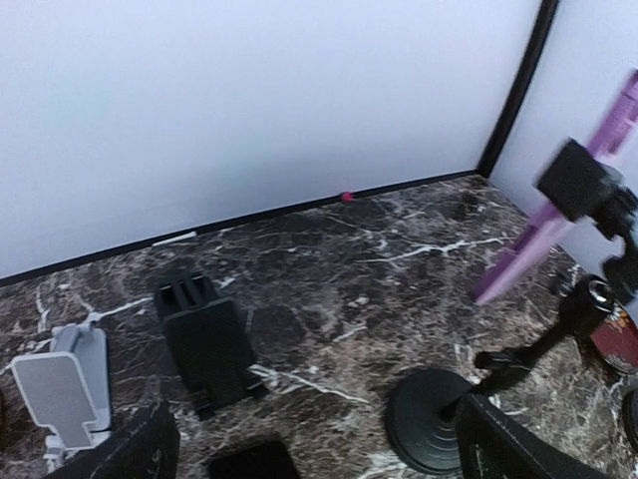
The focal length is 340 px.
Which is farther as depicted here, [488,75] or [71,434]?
[488,75]

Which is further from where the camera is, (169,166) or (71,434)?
(169,166)

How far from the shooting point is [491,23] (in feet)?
1.51

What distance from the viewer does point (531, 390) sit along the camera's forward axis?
0.32 metres

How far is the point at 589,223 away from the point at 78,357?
838 mm

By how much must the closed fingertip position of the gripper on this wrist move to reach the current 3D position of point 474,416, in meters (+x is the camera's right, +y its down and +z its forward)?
(0.044, -0.004, -0.012)

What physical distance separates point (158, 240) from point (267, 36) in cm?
29.5

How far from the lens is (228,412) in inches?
10.94

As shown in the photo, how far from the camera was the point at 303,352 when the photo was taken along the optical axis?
1.101 feet

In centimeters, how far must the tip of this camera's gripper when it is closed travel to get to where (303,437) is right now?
21.6

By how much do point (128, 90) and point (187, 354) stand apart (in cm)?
27.0

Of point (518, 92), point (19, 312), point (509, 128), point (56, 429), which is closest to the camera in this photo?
point (56, 429)

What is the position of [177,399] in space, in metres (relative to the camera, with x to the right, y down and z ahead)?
(-0.123, 0.146, 0.277)

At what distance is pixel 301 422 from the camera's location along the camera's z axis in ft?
0.92

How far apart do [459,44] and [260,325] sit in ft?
1.71

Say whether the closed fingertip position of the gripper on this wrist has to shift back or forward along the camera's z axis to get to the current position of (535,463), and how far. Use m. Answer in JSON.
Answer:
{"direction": "back", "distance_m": 0.041}

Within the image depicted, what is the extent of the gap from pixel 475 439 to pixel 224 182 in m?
0.42

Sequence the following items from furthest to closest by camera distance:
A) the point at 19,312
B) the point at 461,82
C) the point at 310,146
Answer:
the point at 461,82, the point at 310,146, the point at 19,312

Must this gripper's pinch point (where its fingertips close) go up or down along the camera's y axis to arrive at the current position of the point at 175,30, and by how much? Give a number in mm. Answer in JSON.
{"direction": "up", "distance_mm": 267}

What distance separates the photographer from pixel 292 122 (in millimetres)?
433

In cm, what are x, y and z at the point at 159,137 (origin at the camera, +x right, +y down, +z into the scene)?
(-17.4, -11.9, 35.4)

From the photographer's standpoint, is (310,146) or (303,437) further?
(310,146)

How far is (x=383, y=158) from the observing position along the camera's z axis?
0.56 meters

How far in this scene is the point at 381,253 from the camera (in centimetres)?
45.6

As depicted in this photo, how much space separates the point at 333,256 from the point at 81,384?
32.3 cm

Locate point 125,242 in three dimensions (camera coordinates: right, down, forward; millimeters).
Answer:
(-243, 3, 404)

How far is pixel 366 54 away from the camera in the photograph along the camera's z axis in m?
0.41
